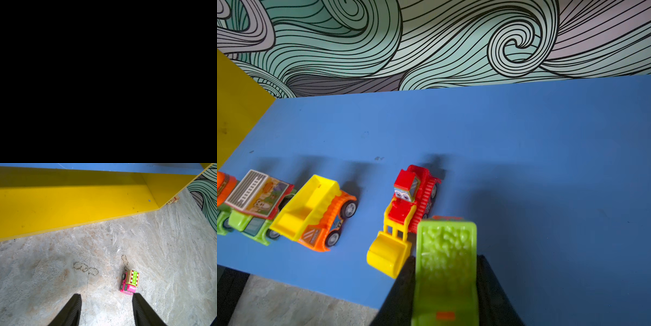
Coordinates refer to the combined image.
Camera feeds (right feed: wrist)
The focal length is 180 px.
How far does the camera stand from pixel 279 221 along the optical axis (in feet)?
0.453

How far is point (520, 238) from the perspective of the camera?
12.1 cm

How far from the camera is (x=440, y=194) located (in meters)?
0.150

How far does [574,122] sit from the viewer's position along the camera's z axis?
0.505 feet

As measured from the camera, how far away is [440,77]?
40.0 cm

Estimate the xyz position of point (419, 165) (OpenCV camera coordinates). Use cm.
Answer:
(-1.3, 0.1, 16.9)

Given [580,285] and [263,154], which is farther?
[263,154]

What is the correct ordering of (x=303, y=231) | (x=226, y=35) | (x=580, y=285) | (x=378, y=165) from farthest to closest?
(x=226, y=35)
(x=378, y=165)
(x=303, y=231)
(x=580, y=285)

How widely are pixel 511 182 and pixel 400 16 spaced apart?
0.336 metres

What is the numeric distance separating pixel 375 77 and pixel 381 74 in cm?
2.0

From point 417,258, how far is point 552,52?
1.295ft

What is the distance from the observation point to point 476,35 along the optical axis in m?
0.322

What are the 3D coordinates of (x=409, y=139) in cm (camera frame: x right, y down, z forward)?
(-2.4, -2.2, 18.7)

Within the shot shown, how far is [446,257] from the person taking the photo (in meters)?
0.075

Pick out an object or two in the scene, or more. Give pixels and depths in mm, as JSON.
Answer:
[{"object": "red bulldozer", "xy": [406, 203], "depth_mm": 133}, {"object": "green vehicle", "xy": [446, 240], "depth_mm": 76}, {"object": "yellow dump truck", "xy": [313, 211], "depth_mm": 136}, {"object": "grey-topped truck", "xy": [257, 197], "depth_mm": 156}]

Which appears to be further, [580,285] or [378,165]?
[378,165]

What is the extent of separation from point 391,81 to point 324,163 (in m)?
0.295

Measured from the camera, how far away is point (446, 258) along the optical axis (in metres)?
0.075
